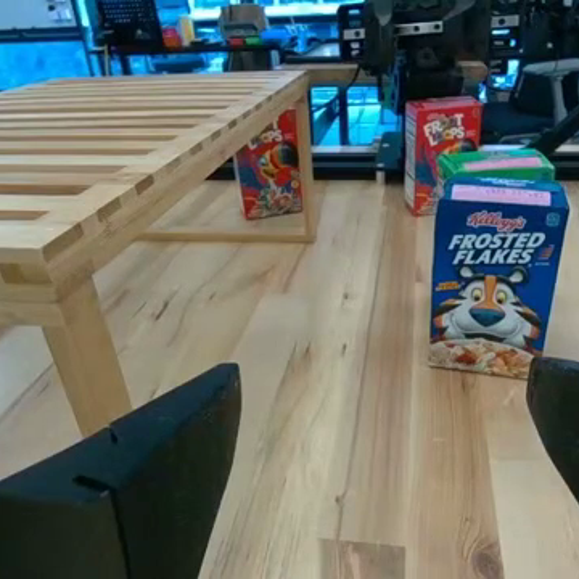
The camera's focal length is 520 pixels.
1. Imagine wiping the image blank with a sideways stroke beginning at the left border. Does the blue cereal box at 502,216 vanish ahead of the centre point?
no
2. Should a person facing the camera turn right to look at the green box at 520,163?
no
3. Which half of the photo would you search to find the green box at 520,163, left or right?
right
